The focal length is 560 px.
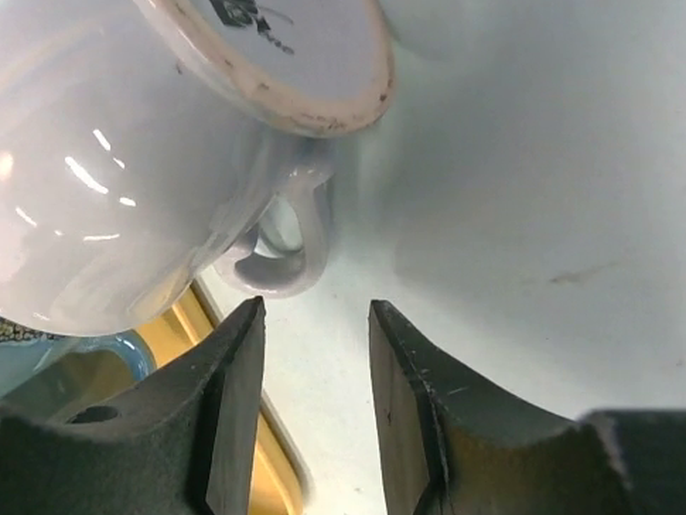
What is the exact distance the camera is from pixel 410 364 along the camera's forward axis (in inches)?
3.86

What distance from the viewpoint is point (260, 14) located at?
90 millimetres

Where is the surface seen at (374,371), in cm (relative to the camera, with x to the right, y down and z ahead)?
(0.7, 2.7, 13.4)

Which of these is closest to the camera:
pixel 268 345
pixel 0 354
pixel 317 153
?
pixel 317 153

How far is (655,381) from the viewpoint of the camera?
13.3cm

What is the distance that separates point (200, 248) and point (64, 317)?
36 mm

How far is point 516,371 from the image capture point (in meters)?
0.155

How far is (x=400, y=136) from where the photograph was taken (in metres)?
0.140

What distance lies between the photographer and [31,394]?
24.1 centimetres

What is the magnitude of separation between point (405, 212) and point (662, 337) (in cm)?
6.7

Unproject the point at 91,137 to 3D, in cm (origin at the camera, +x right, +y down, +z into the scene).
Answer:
(-4.6, -2.2, 9.9)

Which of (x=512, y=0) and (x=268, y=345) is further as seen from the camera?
(x=268, y=345)

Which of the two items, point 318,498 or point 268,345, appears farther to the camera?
point 318,498

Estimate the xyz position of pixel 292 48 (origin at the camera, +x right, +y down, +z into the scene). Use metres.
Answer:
(-0.009, -0.035, 0.092)

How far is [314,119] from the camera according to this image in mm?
89

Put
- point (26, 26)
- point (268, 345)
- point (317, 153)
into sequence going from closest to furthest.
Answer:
1. point (26, 26)
2. point (317, 153)
3. point (268, 345)

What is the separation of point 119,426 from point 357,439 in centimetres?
15.9

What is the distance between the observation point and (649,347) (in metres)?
0.130

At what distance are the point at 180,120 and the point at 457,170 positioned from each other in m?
0.067

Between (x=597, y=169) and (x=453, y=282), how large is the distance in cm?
4.9

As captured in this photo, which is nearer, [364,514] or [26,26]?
[26,26]

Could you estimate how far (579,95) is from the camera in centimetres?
11.2

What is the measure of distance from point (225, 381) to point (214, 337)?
2.5 centimetres
